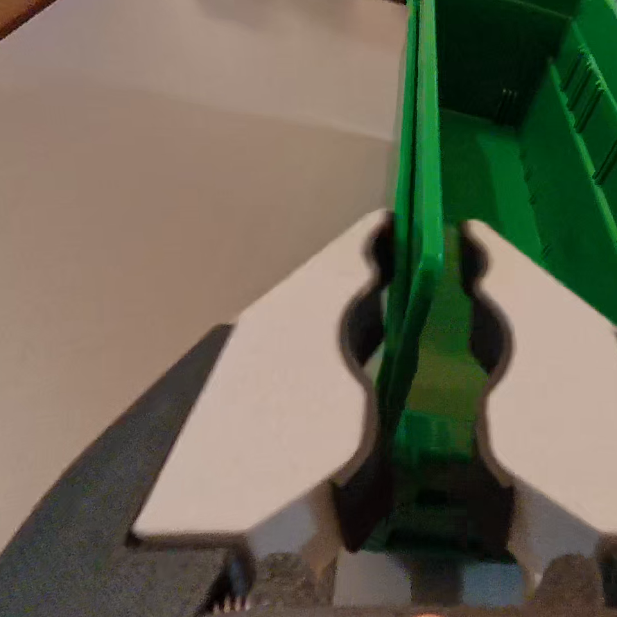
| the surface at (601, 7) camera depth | 26.0 centimeters |
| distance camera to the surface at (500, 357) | 9.3 centimeters |
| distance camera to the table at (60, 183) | 30.9 centimeters |
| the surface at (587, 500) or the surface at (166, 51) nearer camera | the surface at (587, 500) |
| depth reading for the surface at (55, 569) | 7.0 centimeters |
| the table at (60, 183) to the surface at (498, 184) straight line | 22.7 centimeters |
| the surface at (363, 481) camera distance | 7.4 centimeters |
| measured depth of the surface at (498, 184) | 30.2 centimeters |
